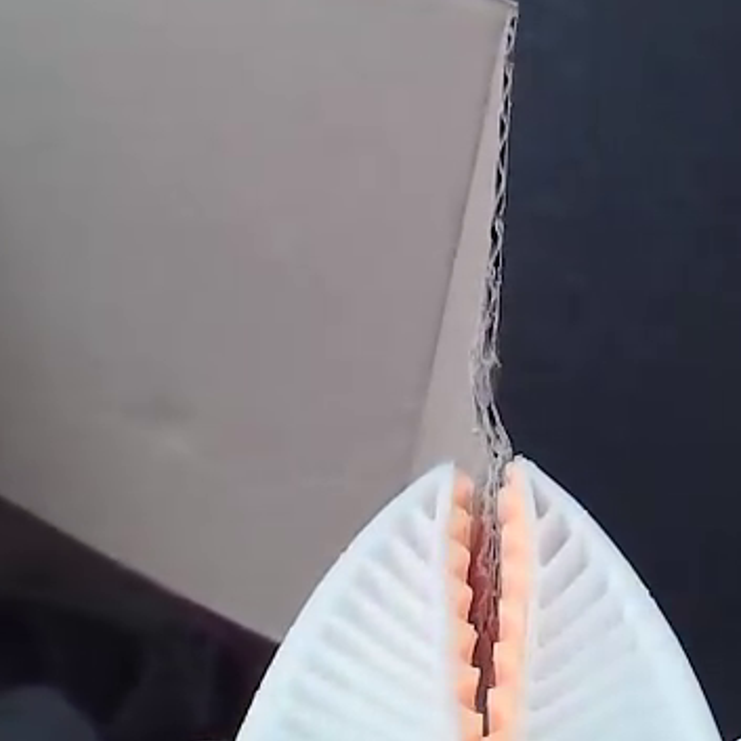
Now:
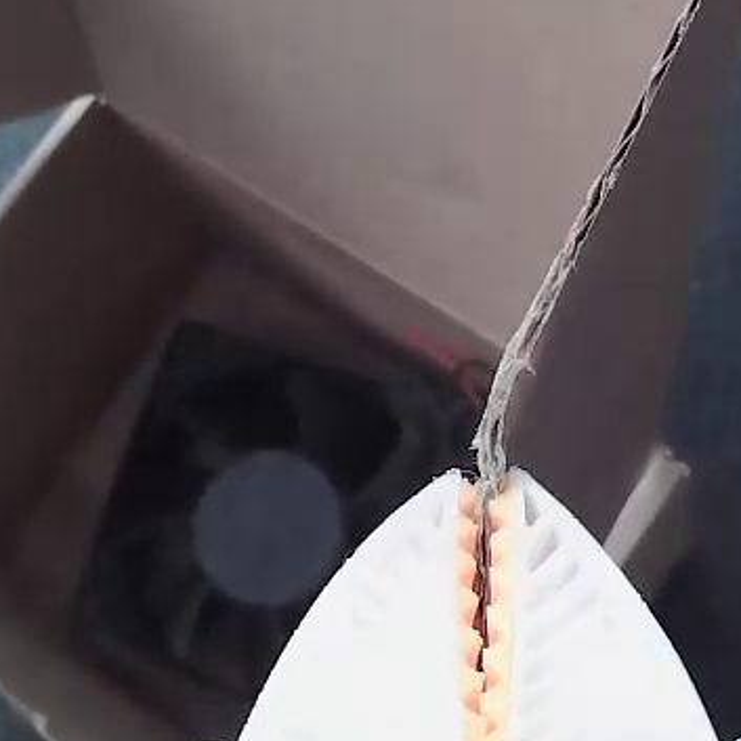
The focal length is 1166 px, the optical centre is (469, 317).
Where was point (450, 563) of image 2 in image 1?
moved
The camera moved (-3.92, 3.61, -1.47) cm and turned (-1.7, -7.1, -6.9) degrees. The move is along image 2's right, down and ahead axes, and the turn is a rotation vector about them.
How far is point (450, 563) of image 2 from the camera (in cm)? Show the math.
In image 1: it moved, so can't triangulate
Depth by eye ≈ 13.3 cm
